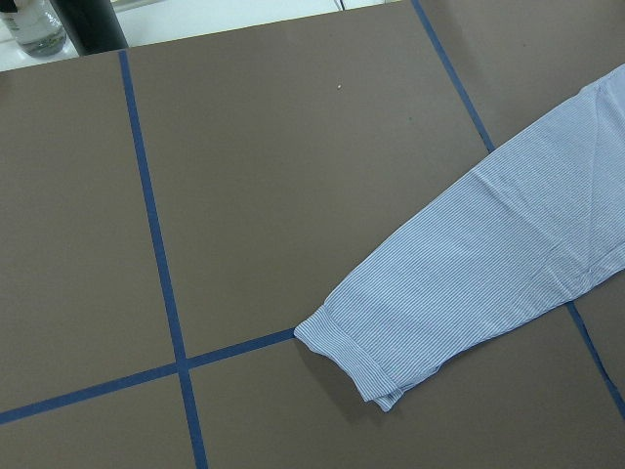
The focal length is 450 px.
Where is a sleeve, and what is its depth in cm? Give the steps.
Pixel: (525, 234)
Opposite edges: (450, 187), (539, 314)
Size in the image = sqrt((539 - 450)^2 + (314 - 187)^2) = 155 px
Actual size: about 16.6 cm
Depth = focal length * actual size / size in the image = 450 * 16.6 / 155 = 48.2 cm
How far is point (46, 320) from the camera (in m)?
0.440
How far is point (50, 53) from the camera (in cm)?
65.6
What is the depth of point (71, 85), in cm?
54.3
